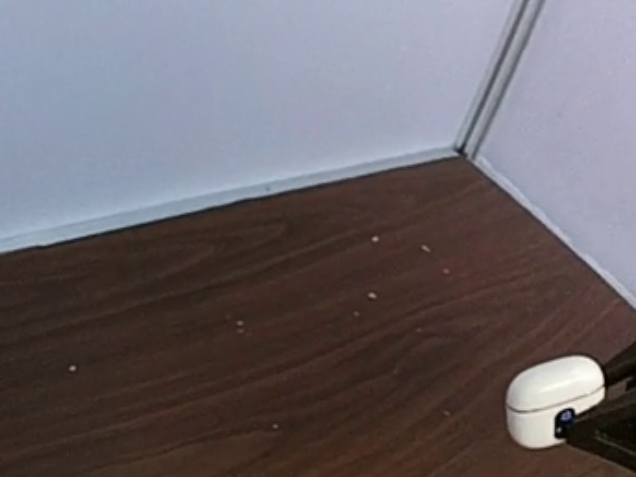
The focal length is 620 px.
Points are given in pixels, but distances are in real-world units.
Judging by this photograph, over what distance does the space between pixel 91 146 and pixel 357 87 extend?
0.311 metres

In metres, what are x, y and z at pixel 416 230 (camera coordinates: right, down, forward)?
(0.109, -0.009, 0.684)

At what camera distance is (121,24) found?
45.6 cm

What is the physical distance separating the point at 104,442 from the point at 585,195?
0.676 m

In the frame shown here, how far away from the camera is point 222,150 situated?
0.616 meters

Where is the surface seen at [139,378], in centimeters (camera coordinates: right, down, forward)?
(-13.0, 10.3, 43.6)

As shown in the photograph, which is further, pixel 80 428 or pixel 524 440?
pixel 80 428

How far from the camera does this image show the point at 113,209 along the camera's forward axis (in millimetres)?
570

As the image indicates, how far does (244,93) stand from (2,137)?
236mm

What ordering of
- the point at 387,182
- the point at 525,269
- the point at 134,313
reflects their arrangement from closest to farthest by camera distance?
the point at 134,313 < the point at 525,269 < the point at 387,182

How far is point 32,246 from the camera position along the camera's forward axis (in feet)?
1.640

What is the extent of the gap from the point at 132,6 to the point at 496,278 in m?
0.455

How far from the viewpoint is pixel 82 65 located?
45.7cm

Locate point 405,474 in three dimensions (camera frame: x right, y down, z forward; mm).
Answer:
(68, 173, 438)

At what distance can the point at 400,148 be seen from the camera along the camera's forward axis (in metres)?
0.818

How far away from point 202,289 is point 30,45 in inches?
9.68

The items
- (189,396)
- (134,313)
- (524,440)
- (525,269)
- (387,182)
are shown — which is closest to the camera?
(524,440)

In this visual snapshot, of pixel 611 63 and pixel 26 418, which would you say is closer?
pixel 26 418

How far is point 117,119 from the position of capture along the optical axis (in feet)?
1.674

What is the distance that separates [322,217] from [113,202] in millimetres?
216

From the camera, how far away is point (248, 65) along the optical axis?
0.568m

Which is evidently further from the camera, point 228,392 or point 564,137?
point 564,137

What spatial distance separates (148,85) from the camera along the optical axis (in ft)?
1.675
